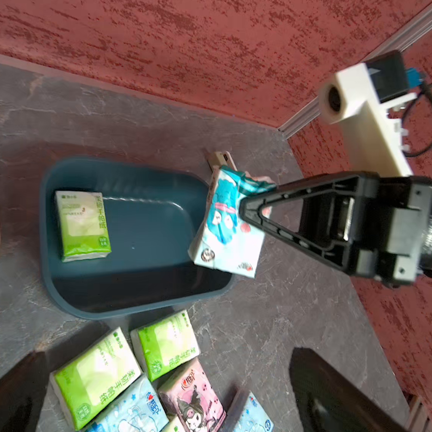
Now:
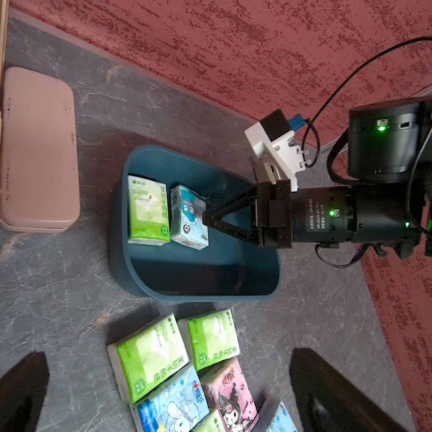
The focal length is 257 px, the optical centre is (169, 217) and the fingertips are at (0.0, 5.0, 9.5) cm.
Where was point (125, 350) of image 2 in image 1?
[64, 376]
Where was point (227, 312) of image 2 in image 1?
[183, 314]
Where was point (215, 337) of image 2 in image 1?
[170, 342]
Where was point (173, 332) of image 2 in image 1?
[120, 347]
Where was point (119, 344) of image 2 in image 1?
[58, 371]
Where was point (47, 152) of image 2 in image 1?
out of view
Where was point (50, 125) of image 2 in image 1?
out of view
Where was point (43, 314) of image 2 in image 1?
out of view
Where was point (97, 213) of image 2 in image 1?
[28, 236]
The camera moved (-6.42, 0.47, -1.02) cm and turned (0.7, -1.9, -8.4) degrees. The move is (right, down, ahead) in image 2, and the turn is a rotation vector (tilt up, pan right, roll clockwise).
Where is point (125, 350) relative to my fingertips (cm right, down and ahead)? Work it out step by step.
Same point in image 1: (64, 376)
Lens distortion: small
Without the rotation = (64, 376) rotated by (-0.7, 1.9, 8.4) degrees = (51, 362)
Parallax in x = 51 - 125 = -74 px
Pixels from centre = 51 - 169 = -118 px
Depth = (focal length * move right - pixels from centre * move ahead) / parallax = (257 * (-6.42) - (-118) * (-1.02)) / (-74) = (-1649.94 - 120.36) / (-74) = -1770.3 / (-74) = 23.9 cm
Right of the camera: about -4.1 cm
Down from the camera: about 11.5 cm
Offset = (right, down, depth) - fingertips = (-4.1, 11.5, 23.9) - (0.0, 5.0, 9.5) = (-4.1, 6.5, 14.4) cm
Between the fingers? no
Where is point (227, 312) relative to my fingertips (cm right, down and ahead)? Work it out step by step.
Same point in image 1: (183, 314)
Lens distortion: small
Without the rotation = (183, 314) rotated by (-0.7, 1.9, 8.4) degrees = (177, 319)
Parallax in x = 177 - 227 = -50 px
Pixels from centre = 177 - 169 = 8 px
Depth = (focal length * move right - pixels from centre * move ahead) / parallax = (257 * (-6.42) - 8 * (-1.02)) / (-50) = (-1649.94 - (-8.16)) / (-50) = -1641.78 / (-50) = 32.8 cm
Right of the camera: about 7.4 cm
Down from the camera: about 11.4 cm
Offset = (right, down, depth) - fingertips = (7.4, 11.4, 32.8) - (0.0, 5.0, 9.5) = (7.4, 6.4, 23.3) cm
Between the fingers? no
